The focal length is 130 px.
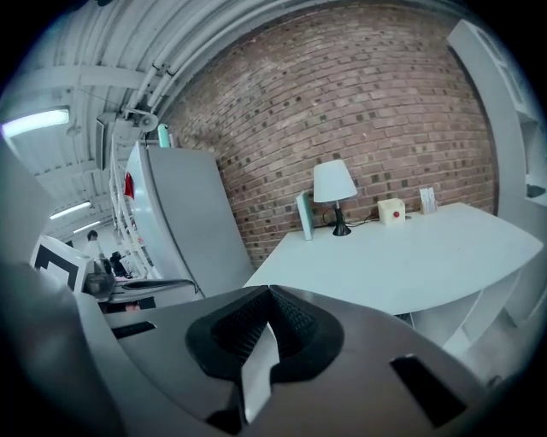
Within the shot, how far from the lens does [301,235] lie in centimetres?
74.5

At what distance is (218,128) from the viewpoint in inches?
32.13

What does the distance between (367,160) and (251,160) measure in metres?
0.695

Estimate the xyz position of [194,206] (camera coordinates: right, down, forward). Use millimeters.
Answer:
(-436, -75, 651)

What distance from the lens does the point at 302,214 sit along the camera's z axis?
2.008ft

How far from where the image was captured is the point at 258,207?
2.946 ft

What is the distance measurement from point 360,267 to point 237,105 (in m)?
1.144

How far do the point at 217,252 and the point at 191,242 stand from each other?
18.4cm

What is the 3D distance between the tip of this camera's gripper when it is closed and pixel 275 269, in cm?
41.5

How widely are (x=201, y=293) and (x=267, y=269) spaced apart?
401mm

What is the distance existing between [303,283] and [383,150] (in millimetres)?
753

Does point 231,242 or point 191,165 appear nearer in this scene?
point 191,165

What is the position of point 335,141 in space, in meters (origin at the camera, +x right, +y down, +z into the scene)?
(0.336, -0.425, 0.587)

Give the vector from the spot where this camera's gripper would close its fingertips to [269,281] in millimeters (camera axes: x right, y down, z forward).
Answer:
(-4, 163, 324)

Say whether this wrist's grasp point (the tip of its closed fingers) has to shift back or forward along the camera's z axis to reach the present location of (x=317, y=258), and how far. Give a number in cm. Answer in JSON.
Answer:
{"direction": "forward", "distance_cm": 37.3}

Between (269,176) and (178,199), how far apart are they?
54.3 centimetres

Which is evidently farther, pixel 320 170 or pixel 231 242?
pixel 231 242

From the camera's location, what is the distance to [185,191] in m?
0.613

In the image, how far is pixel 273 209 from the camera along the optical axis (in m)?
0.855

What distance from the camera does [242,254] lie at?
93.5 cm

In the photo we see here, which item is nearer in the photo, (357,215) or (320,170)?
(320,170)

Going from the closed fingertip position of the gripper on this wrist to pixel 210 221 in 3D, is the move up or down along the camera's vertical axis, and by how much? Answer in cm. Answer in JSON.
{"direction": "up", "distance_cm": 4.7}

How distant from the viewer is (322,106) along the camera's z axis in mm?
542

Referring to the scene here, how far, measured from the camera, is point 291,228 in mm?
848

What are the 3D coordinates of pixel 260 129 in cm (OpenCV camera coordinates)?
(-7.9, -57.9, 71.4)

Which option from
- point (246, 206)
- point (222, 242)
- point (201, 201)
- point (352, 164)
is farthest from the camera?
point (246, 206)

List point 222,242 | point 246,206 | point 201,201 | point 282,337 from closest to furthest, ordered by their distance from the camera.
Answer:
point 282,337 < point 201,201 < point 222,242 < point 246,206
